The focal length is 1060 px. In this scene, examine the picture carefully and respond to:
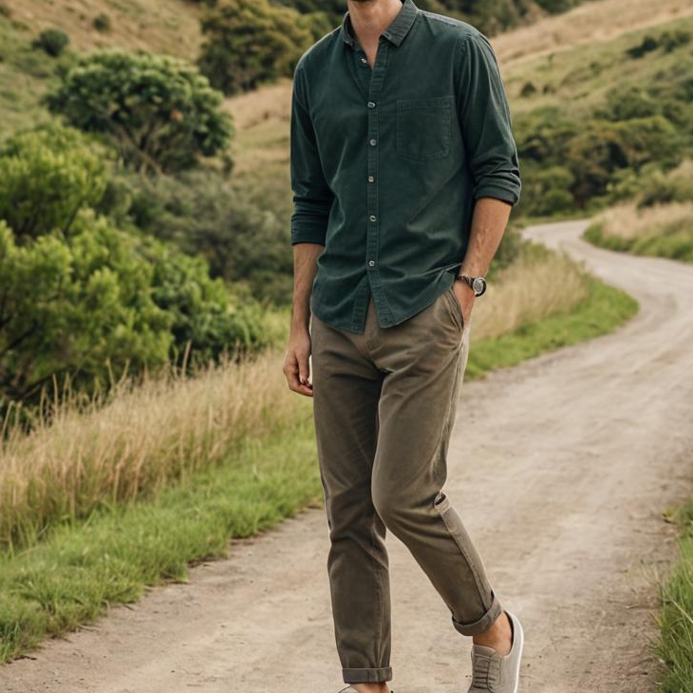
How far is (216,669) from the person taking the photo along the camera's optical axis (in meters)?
4.13

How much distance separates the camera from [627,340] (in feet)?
48.6

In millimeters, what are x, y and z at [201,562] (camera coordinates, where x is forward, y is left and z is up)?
(5624, 760, -1130)

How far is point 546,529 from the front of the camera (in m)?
6.23

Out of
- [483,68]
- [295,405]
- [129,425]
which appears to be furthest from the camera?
[295,405]

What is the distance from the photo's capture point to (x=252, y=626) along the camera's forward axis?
468 cm

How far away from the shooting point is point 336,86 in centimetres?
329

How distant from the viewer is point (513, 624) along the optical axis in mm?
3603

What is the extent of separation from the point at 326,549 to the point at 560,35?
60.9 meters

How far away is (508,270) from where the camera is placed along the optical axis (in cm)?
1872

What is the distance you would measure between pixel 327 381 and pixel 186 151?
20696mm

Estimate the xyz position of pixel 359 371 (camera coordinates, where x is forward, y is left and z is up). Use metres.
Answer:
(3.31, -0.04, -0.08)

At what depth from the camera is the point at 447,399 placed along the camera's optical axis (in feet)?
10.5

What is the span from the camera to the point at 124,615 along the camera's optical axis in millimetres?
4760

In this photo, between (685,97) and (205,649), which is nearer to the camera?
(205,649)

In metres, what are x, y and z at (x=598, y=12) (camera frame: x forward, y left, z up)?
(64.61, -15.48, 20.49)

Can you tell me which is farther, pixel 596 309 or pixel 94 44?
pixel 94 44

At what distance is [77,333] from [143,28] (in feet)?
154

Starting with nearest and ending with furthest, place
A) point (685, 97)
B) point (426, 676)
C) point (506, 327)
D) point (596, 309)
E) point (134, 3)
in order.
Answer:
point (426, 676) → point (506, 327) → point (596, 309) → point (685, 97) → point (134, 3)

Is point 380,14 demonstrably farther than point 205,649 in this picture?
No

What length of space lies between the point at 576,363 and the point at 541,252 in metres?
9.01

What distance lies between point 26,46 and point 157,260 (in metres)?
33.4

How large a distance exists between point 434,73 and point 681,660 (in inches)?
85.1
